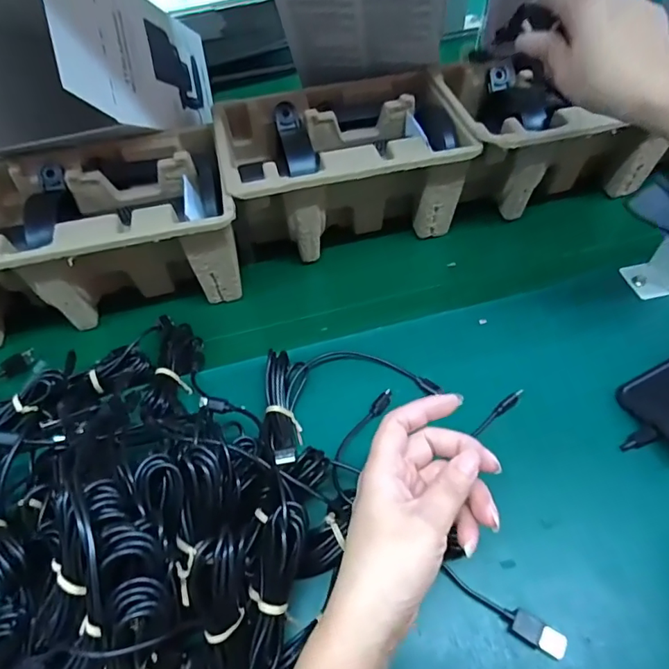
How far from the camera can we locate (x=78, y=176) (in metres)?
0.436

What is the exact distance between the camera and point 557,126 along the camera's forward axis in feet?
1.502

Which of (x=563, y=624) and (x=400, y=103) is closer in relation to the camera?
(x=563, y=624)

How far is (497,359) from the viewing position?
43.9cm

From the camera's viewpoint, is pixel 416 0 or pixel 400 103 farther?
pixel 400 103

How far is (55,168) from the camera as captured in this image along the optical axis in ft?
1.464

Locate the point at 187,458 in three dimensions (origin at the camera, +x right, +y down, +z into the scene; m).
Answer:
(-0.079, 0.067, 0.267)

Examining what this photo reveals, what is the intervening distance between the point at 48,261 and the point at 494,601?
1.314 ft

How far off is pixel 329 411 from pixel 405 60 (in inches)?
14.02

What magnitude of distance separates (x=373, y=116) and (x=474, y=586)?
0.432m

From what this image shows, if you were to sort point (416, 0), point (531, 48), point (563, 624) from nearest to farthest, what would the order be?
1. point (563, 624)
2. point (531, 48)
3. point (416, 0)

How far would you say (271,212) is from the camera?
0.447 m

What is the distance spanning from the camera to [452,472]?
276 millimetres

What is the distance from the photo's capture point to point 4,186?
0.459 meters

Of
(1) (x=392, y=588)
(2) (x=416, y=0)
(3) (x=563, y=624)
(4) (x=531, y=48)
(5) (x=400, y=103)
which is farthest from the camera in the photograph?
(5) (x=400, y=103)

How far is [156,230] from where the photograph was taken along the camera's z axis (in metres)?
0.386

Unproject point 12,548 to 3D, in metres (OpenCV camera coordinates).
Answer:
(-0.186, 0.124, 0.286)

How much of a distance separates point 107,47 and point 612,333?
48.2 centimetres

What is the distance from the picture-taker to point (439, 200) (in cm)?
47.7

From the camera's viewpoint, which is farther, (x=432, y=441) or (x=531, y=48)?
(x=531, y=48)

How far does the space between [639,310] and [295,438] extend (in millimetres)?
331

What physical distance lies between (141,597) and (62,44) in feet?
1.126

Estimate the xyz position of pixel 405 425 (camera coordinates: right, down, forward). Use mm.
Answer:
(42, 55, 296)
